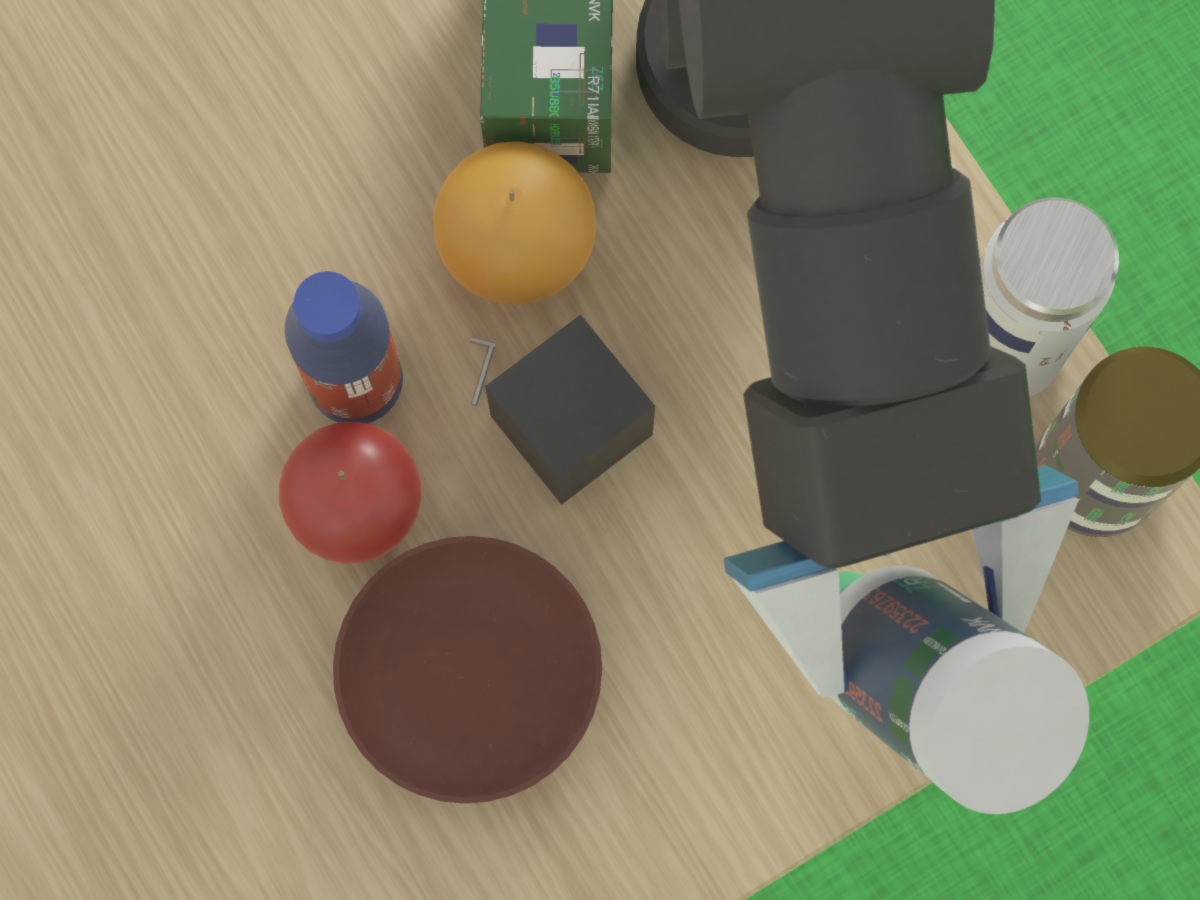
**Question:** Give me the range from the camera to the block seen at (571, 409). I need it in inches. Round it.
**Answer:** 45 inches.

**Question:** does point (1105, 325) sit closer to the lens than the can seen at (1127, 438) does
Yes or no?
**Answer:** No.

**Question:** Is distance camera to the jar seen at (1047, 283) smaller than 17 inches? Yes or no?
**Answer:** No.

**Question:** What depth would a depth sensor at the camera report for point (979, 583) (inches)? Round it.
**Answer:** 47 inches.

